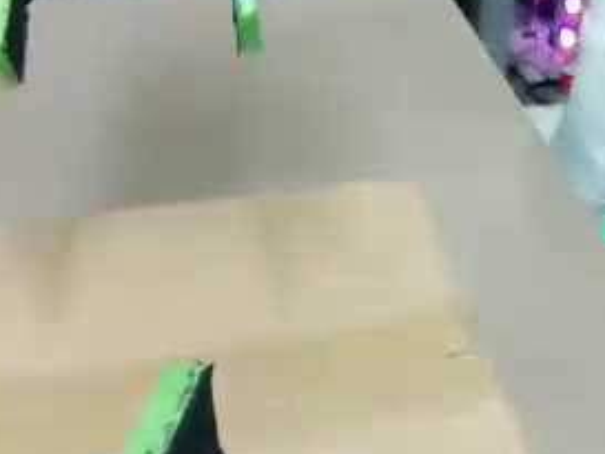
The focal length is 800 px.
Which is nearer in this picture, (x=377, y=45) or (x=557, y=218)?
(x=557, y=218)

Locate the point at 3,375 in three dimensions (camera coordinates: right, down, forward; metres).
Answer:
(-0.123, 0.061, 0.311)

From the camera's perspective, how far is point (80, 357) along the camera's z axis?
0.318 meters

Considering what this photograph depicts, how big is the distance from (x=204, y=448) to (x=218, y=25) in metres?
0.674

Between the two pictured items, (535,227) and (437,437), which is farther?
(535,227)

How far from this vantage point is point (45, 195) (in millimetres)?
572

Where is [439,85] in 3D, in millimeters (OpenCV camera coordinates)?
(115, -120, 664)

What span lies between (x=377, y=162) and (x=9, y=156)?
289 millimetres

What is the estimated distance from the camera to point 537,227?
20.85 inches

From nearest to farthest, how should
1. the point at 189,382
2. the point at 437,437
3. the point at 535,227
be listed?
the point at 189,382
the point at 437,437
the point at 535,227

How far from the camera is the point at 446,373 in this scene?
1.005 ft

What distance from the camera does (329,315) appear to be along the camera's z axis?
332 mm

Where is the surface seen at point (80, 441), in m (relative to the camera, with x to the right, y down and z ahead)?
(-0.083, 0.080, 0.286)

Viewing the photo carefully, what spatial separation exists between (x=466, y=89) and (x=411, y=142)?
3.68 inches

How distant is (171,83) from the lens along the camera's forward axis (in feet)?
2.246

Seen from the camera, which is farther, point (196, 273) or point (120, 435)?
point (196, 273)

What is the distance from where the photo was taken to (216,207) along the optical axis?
0.381 metres

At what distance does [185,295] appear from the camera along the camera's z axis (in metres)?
0.340

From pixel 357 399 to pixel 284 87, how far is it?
1.367 ft

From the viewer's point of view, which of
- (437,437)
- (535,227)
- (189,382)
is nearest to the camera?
(189,382)

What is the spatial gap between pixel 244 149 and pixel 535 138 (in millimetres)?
225

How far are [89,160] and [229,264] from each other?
0.956 ft

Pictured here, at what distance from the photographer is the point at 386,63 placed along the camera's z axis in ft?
2.284
